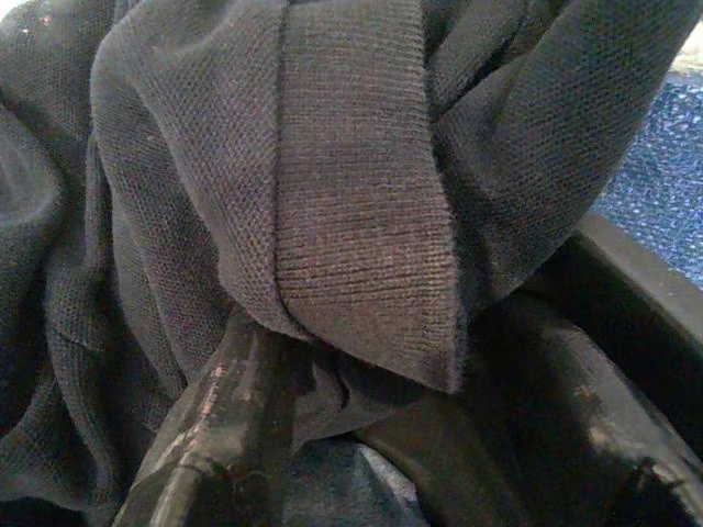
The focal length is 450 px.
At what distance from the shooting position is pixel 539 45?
65 millimetres

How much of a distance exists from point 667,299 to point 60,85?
12.1 cm

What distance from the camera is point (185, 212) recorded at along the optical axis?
83mm

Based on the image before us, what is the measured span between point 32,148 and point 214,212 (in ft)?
0.193

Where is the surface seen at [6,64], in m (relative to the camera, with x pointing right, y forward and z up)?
(-0.075, 0.096, 0.042)

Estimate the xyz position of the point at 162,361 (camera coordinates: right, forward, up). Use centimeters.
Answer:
(-4.1, 9.5, -2.1)

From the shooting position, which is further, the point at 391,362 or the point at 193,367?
the point at 193,367

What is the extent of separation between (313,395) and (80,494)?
6.0cm

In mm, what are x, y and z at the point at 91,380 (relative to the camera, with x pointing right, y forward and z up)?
(-56, 94, -25)

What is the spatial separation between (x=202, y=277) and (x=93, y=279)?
0.026 m

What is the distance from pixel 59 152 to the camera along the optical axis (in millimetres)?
97

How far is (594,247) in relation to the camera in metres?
0.072

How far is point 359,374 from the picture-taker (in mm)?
88

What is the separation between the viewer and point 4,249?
87mm

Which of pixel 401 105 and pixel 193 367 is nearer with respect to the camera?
pixel 401 105

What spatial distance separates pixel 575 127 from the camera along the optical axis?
6.0 centimetres

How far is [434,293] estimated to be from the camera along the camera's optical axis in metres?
0.061

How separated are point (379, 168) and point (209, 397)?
0.040 metres

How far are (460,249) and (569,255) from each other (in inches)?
0.80

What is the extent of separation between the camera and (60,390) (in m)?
0.093
